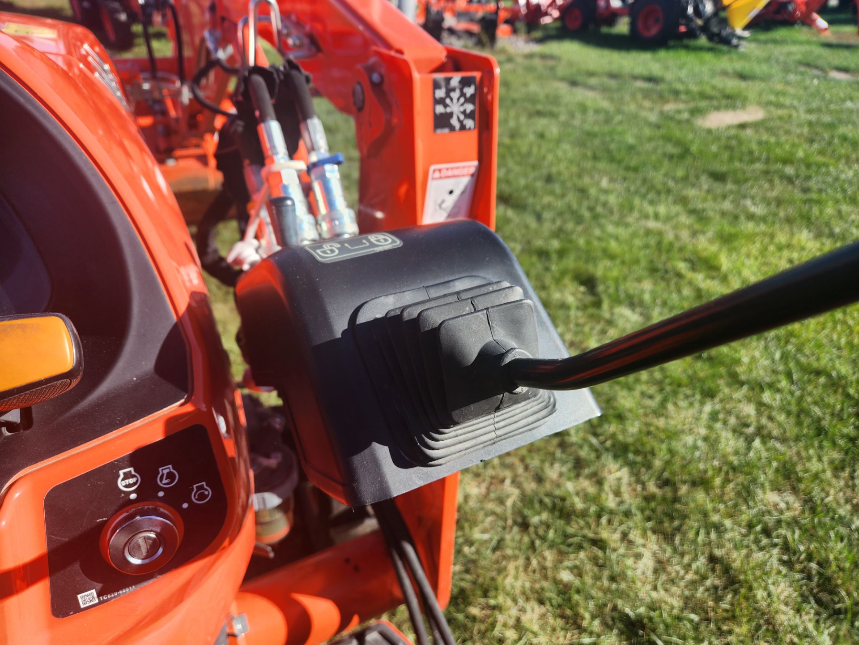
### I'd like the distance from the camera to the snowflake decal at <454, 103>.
I'd say 98.6 centimetres.

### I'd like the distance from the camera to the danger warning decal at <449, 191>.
I'd say 103.1 centimetres.

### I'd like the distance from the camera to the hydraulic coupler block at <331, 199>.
I'd say 94.0 centimetres.

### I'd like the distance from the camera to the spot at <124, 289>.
I'd say 75.5 centimetres.

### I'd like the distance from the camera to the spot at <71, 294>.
I'd say 75.4 centimetres.

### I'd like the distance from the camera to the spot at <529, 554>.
I'd say 127.8 centimetres.

